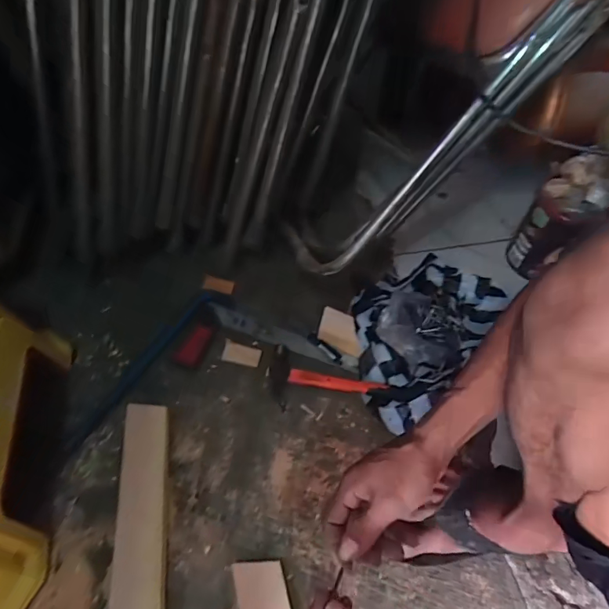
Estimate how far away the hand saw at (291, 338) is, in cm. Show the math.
Edges: (213, 311), (357, 365)
Actual size across the line of sight ≈ 25.5 cm
Size in the image = √((357 − 213)² + (365 − 311)²) = 154 px
Focal length ≈ 420 px
Depth = focal length × actual size ÷ size in the image = 420 × 25.5 ÷ 154 = 69.5 cm
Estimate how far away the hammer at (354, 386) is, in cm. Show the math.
Edges: (272, 355), (421, 394)
Actual size across the line of sight ≈ 23.3 cm
Size in the image = √((421 − 272)² + (394 − 355)²) = 154 px
Depth = focal length × actual size ÷ size in the image = 420 × 23.3 ÷ 154 = 63.5 cm
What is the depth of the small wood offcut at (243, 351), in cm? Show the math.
Edges: (223, 349), (260, 360)
Actual size across the line of sight ≈ 6.0 cm
Size in the image = √((260 − 223)² + (360 − 349)²) = 39 px
Depth = focal length × actual size ÷ size in the image = 420 × 6.0 ÷ 39 = 64.6 cm
